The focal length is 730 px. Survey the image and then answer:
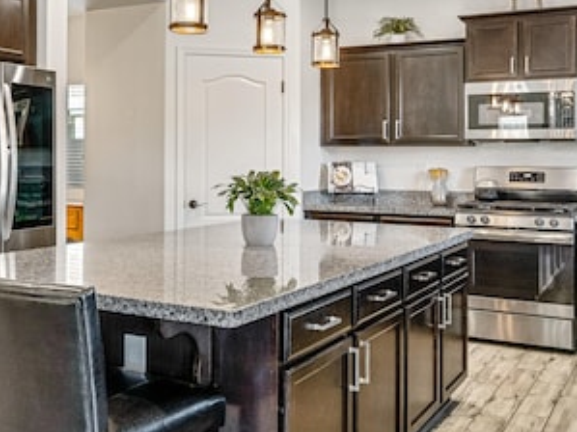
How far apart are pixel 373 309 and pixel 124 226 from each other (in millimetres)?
3462

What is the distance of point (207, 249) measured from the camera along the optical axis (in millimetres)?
2950

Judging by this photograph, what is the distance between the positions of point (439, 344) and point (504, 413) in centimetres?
66

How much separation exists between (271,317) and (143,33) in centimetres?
398

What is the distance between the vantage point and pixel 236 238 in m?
3.38

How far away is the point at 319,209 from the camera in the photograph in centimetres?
595

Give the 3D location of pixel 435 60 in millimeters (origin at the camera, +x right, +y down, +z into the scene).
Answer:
(1149, -1233, 5806)

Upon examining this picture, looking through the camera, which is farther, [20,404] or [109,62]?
[109,62]

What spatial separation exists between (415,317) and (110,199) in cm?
330

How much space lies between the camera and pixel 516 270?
17.1 feet

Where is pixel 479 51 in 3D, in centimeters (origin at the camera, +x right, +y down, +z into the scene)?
(142, -124, 553)

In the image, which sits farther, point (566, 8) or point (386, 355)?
point (566, 8)

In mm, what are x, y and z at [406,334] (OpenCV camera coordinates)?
(475, 479, 3112)

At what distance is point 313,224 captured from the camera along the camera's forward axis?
4.04 meters

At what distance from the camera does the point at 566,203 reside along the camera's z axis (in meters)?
5.63

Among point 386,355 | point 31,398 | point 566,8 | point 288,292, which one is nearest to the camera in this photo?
point 31,398

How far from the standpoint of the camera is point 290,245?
3114mm

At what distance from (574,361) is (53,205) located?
3465 millimetres

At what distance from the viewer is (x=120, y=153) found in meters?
5.74

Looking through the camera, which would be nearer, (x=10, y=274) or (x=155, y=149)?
(x=10, y=274)

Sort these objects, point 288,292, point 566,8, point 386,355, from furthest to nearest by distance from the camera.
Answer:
point 566,8
point 386,355
point 288,292

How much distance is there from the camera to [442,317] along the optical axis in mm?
3585

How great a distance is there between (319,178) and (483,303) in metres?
1.74
